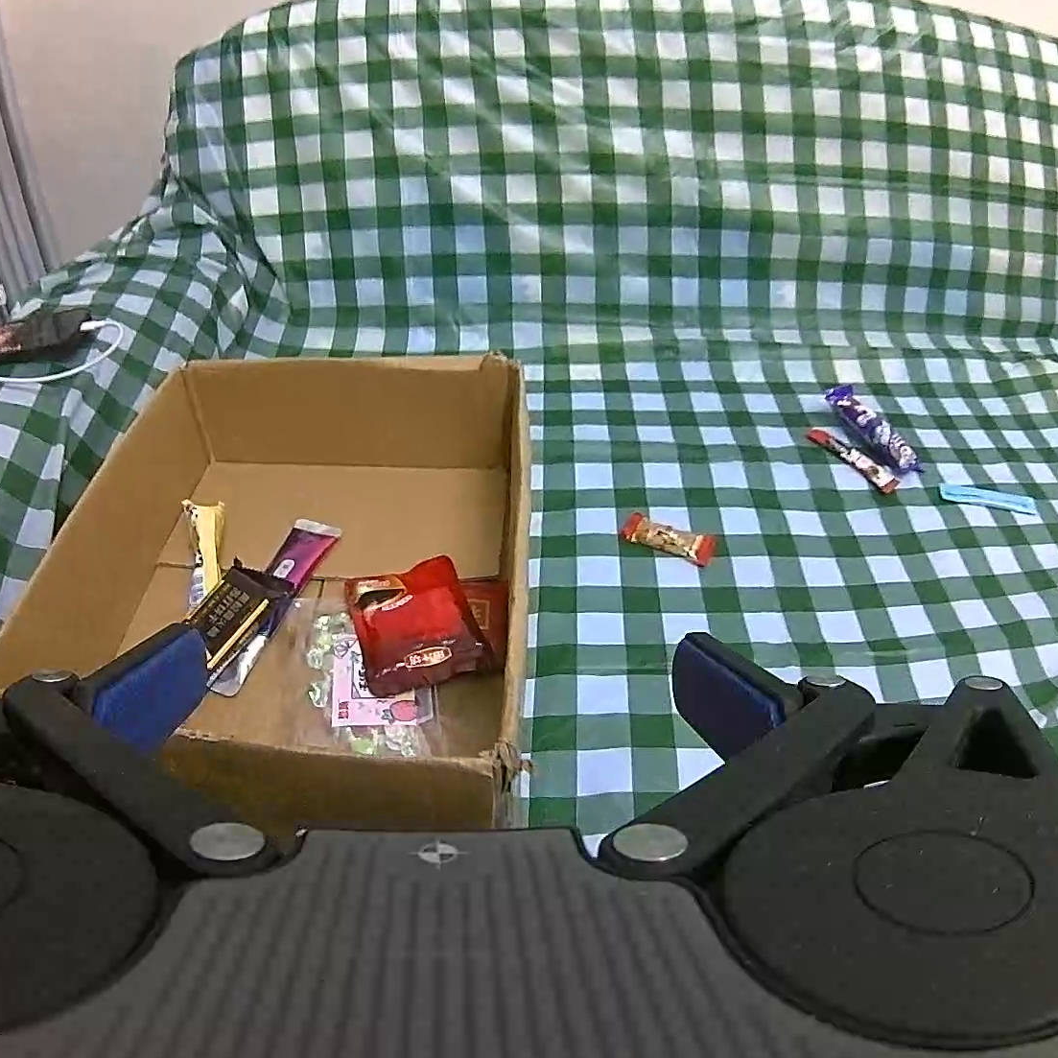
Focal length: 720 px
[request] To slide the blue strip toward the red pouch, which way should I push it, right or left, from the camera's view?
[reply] Left
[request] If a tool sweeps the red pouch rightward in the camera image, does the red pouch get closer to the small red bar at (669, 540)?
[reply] Yes
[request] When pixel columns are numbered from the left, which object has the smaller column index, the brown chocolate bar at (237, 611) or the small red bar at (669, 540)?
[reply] The brown chocolate bar
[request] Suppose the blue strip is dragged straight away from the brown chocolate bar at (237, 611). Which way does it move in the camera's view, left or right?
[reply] Right
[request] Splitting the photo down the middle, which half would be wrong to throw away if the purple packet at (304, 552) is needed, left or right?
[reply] Left
